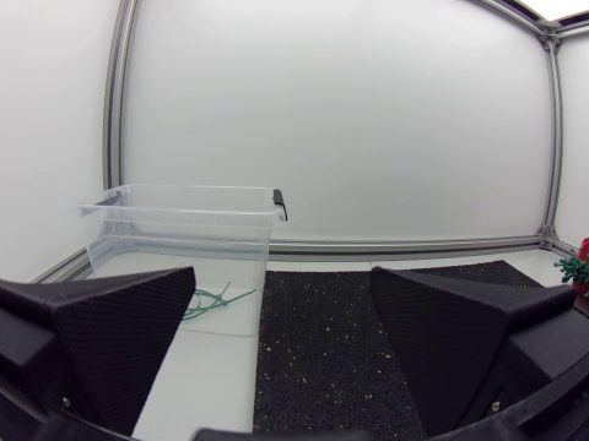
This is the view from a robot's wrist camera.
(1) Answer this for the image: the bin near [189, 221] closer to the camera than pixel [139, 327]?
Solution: No
